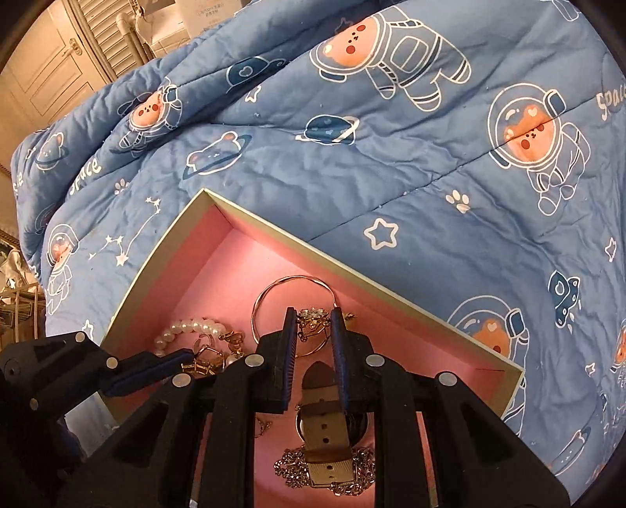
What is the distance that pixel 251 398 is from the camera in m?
0.064

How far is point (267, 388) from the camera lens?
0.069m

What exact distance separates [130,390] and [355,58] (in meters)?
0.247

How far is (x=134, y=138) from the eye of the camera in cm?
17.6

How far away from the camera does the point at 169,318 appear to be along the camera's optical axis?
146 millimetres

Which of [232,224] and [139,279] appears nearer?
[139,279]

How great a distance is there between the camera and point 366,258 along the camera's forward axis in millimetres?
150

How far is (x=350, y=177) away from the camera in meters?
0.172

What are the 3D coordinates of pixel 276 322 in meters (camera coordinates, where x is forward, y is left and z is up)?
(0.140, 0.022, -0.043)

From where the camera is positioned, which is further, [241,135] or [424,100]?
[241,135]

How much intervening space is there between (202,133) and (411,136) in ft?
0.639

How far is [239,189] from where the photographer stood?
176mm

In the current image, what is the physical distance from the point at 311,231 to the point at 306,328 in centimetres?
6.5

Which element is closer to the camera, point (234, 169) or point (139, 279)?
point (139, 279)

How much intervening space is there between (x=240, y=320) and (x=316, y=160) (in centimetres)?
13.1

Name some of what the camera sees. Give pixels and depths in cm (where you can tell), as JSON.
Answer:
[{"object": "tan strap", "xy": [325, 422], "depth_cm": 7.3}, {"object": "thin gold bangle", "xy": [266, 301]}, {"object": "quilt", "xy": [391, 176], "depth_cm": 16.9}, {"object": "box", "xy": [164, 250], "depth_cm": 11.9}, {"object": "sparkly gold earring", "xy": [313, 319], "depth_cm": 12.7}, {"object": "silver chain", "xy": [297, 473]}]

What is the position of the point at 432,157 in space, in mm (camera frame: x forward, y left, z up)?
(160, -93, 73)

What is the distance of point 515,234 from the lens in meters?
0.141
